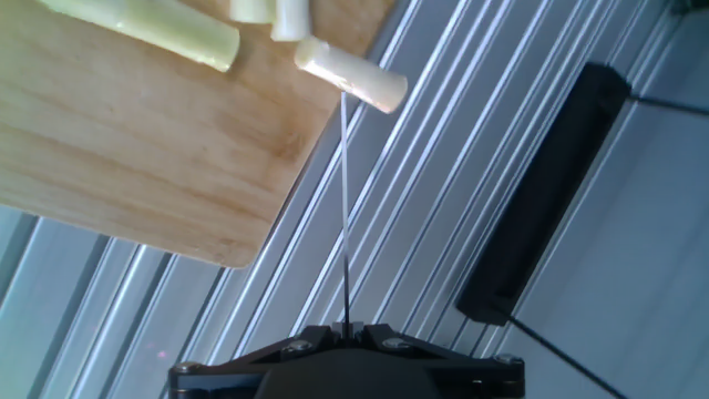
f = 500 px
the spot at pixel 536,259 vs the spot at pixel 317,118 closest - The spot at pixel 317,118.
